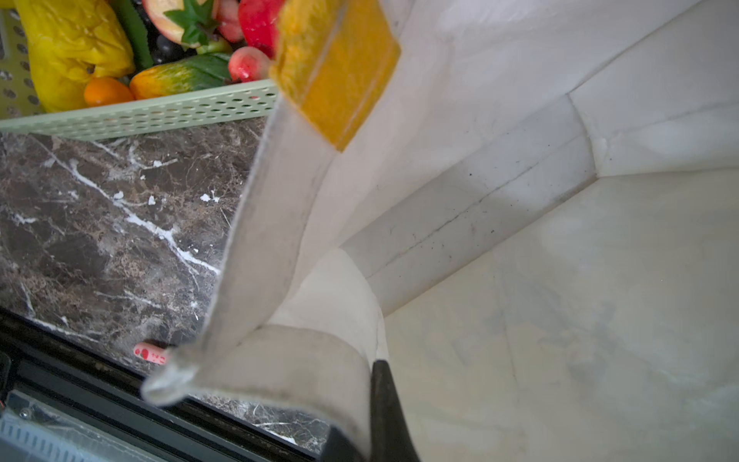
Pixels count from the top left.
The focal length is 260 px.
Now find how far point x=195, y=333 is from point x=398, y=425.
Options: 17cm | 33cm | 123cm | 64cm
33cm
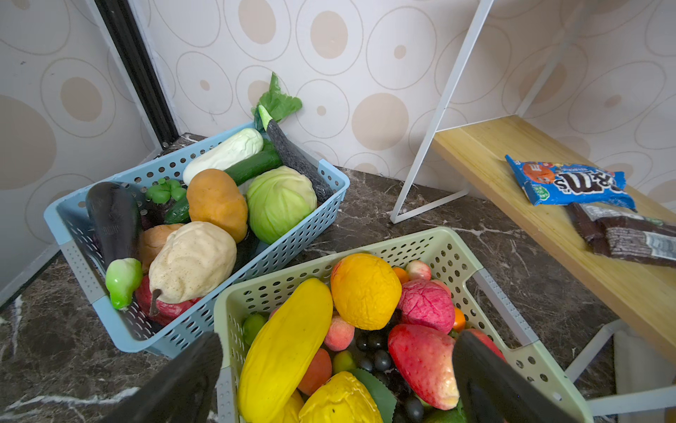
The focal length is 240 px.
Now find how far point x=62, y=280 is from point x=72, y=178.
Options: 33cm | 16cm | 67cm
16cm
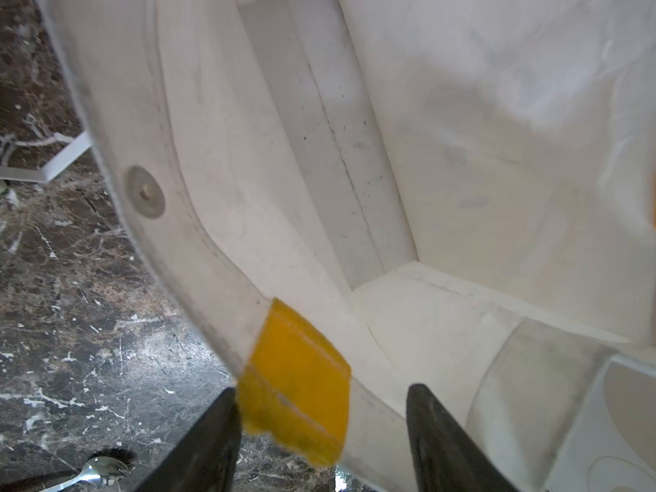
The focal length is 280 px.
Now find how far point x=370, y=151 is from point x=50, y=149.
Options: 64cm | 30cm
30cm
